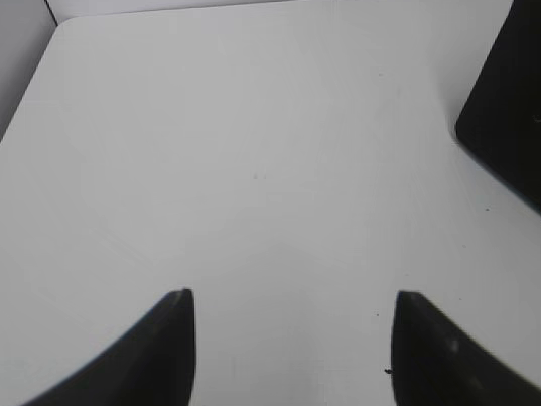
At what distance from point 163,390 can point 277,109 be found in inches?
17.38

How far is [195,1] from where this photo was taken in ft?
2.259

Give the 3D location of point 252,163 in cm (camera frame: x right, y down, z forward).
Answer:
(-1.7, -3.7, 46.3)

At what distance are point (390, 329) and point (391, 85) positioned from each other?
11.38 inches

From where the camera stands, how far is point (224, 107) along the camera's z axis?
525 millimetres

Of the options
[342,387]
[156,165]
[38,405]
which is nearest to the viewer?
[38,405]

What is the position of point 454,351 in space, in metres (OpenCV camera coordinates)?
(0.033, 0.026, 0.088)

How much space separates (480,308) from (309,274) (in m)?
0.122

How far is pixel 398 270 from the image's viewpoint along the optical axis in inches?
14.56

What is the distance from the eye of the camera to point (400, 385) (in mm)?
110

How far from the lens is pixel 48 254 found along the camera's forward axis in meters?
0.410

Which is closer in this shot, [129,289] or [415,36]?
[129,289]

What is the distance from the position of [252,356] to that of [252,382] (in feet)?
0.058

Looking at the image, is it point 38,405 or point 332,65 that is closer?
point 38,405

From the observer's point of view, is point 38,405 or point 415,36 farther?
point 415,36

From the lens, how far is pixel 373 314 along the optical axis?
0.347 m

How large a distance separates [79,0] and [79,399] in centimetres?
71.1

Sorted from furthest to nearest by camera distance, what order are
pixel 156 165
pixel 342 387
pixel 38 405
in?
1. pixel 156 165
2. pixel 342 387
3. pixel 38 405

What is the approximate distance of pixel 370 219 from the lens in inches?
15.97

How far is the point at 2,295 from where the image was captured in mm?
386

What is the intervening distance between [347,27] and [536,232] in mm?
355

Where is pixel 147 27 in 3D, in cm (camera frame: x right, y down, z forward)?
(-16.1, -23.1, 65.7)

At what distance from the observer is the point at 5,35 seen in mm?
583
